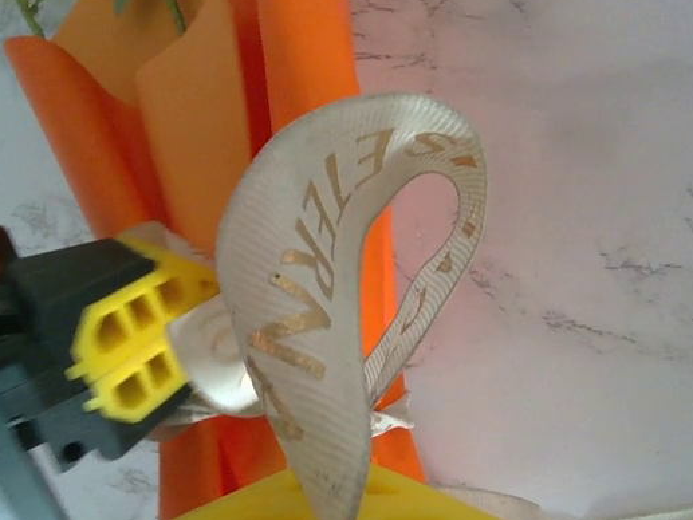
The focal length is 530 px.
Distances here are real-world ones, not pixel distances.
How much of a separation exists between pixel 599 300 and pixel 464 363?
0.05 metres

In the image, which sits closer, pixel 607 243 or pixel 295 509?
pixel 295 509

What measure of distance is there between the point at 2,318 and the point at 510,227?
0.17 metres

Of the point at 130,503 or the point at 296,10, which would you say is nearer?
the point at 296,10

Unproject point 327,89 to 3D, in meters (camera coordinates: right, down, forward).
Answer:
(-0.005, -0.049, 0.155)

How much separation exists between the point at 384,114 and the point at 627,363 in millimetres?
146

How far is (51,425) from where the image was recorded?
0.427 feet

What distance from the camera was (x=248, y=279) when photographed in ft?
0.22

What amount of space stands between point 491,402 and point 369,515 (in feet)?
0.47

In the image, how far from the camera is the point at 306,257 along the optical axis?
7.1 centimetres

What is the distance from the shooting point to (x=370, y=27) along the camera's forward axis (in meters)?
0.23

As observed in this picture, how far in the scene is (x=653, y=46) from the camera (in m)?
0.18

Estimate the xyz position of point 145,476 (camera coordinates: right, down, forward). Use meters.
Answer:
(-0.112, 0.120, 0.284)

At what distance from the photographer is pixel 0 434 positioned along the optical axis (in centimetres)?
12.2

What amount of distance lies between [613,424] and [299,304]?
0.16m

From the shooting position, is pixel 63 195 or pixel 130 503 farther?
pixel 63 195

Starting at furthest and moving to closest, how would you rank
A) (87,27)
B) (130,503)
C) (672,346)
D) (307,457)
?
(87,27) → (130,503) → (672,346) → (307,457)

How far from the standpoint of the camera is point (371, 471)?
8.2 centimetres

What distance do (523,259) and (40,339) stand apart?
6.30 inches

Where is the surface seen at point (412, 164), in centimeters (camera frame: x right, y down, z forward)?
(1.1, -1.6, 8.9)

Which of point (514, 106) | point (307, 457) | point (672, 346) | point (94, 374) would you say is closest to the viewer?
point (307, 457)

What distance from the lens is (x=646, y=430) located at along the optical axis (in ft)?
0.58

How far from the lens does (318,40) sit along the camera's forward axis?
0.16 m
